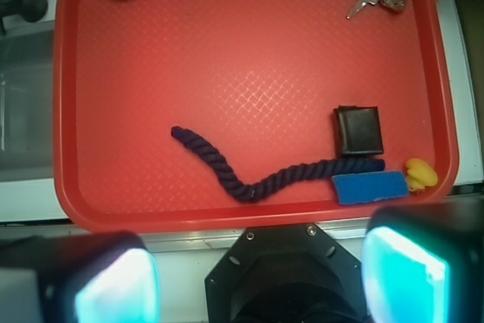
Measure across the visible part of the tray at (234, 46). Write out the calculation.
Real span ≈ 40.5 cm
Opposite edges: (55, 97), (445, 69)
Span in the image = sqrt((445 - 55)^2 + (97 - 69)^2) = 391 px
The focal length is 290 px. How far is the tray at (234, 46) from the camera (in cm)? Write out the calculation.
Distance = focal length * real span / span in the image = 290 * 40.5 / 391 = 30.0 cm
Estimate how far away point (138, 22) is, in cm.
30.0
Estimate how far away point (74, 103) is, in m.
0.289
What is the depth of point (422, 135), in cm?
29.7
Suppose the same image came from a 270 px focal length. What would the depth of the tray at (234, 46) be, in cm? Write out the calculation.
Distance = focal length * real span / span in the image = 270 * 40.5 / 391 = 28.0 cm
